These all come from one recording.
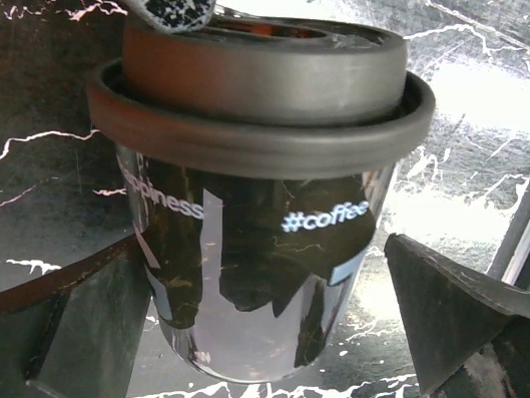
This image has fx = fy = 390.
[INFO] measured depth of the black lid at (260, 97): 2.8 inches.
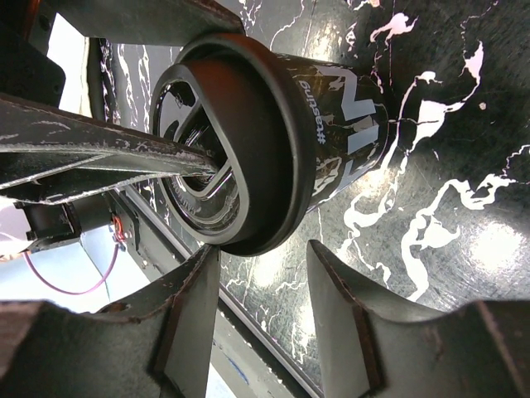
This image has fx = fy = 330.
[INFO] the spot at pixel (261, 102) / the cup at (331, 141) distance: 1.4 inches.
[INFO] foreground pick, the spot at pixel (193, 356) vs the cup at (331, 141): The spot at pixel (193, 356).
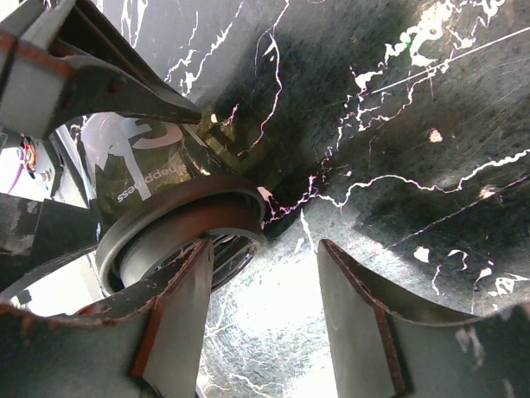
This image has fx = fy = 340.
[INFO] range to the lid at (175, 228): 5.5 inches.
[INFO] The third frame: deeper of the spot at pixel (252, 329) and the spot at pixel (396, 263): The spot at pixel (252, 329).
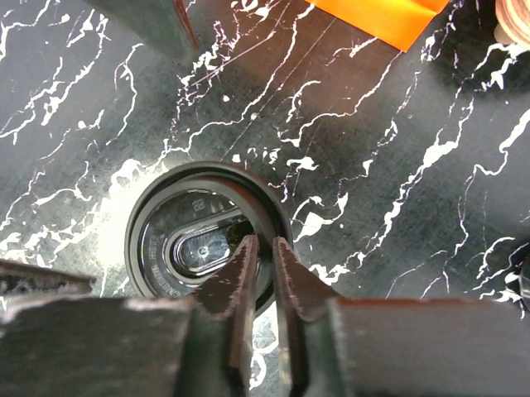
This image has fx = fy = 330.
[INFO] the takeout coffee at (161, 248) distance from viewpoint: 6.3 inches.
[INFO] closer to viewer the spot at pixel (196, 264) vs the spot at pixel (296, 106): The spot at pixel (196, 264).
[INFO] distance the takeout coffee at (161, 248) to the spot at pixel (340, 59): 7.7 inches.
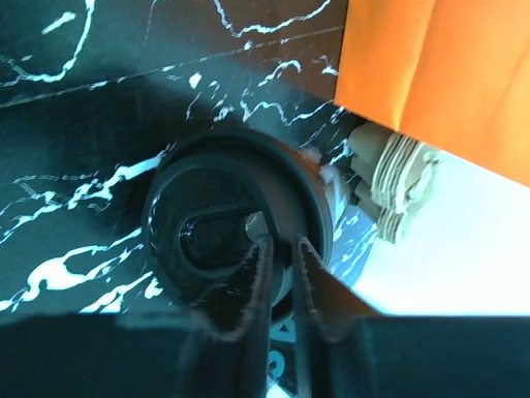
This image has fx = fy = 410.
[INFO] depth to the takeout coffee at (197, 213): 6.5 inches.
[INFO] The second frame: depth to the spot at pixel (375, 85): 6.6 inches.
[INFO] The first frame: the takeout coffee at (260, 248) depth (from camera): 3.5 inches.
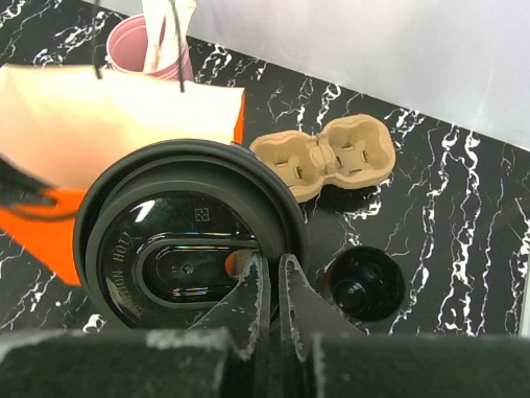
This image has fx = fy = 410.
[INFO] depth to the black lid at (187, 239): 5.6 inches.
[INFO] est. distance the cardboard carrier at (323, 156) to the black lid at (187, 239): 18.5 inches.
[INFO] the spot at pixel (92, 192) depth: 5.8 inches.
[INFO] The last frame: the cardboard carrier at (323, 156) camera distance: 23.4 inches.
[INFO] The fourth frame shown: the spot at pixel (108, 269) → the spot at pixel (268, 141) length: 6.8 inches.
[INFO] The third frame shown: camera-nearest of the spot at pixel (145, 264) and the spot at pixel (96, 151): The spot at pixel (145, 264).
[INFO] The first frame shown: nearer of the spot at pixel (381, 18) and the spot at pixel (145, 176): The spot at pixel (145, 176).
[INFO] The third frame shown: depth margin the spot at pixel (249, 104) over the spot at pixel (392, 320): 4.8 inches.
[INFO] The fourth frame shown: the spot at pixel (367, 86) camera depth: 9.9 inches.
